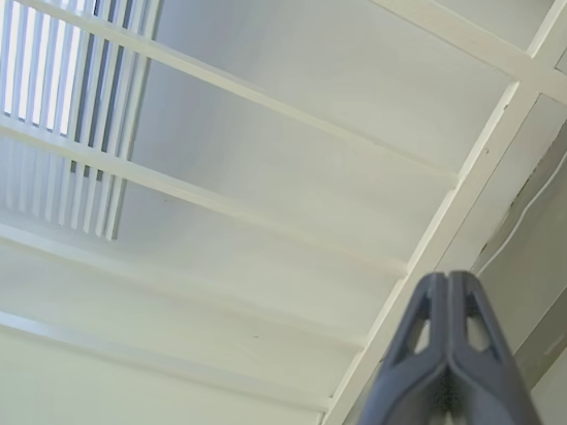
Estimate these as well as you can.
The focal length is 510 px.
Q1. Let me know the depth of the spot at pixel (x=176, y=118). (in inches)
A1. Around 41 inches

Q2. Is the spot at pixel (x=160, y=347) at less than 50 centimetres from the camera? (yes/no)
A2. No

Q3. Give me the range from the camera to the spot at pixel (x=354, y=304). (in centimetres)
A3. Around 113 centimetres

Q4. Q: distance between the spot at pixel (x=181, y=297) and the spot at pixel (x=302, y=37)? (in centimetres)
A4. Around 55 centimetres

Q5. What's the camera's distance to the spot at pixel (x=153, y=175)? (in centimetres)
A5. Around 105 centimetres

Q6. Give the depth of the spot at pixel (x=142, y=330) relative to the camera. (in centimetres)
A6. Around 107 centimetres

